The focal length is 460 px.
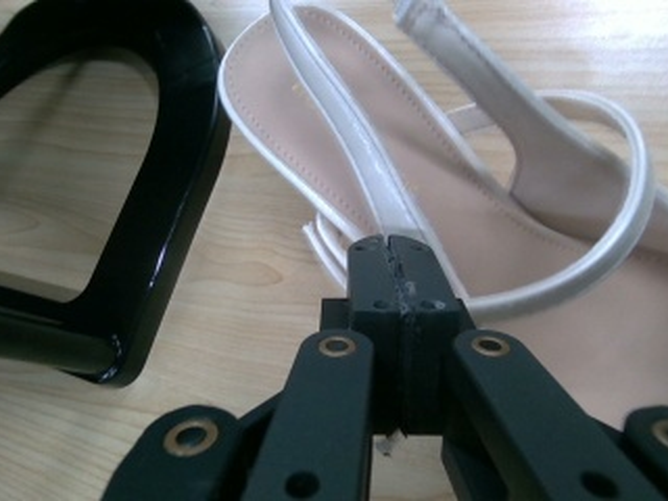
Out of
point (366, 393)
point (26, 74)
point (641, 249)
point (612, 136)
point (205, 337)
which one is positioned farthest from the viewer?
point (26, 74)

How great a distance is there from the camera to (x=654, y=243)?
13.5 centimetres

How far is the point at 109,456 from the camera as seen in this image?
0.626 ft

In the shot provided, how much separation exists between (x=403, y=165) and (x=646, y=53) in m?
0.109

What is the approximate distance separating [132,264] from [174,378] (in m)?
0.056

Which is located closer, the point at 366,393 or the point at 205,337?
the point at 366,393

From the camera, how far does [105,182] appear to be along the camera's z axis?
256mm

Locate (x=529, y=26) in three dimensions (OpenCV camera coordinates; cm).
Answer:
(8.6, -9.9, 19.7)

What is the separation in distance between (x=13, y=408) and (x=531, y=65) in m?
0.283

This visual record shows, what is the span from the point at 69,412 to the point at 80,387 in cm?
1.1

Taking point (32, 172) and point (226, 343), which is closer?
point (226, 343)

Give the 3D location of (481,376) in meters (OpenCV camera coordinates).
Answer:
(0.021, 0.018, 0.064)

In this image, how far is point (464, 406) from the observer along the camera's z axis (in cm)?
6.8

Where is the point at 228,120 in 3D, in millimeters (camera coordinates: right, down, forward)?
(-54, -68, 237)

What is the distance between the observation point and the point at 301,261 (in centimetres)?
19.2

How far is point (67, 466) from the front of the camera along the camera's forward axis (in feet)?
0.643

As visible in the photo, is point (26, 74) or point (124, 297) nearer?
point (124, 297)

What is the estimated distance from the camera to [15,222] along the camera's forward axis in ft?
0.889

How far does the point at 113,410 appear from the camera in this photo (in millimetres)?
198

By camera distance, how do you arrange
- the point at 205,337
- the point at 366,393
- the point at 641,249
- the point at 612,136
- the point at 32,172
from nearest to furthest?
the point at 366,393, the point at 641,249, the point at 612,136, the point at 205,337, the point at 32,172

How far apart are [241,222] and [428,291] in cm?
14.3

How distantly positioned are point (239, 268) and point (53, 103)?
0.206 meters

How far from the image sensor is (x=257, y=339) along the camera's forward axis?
0.611ft
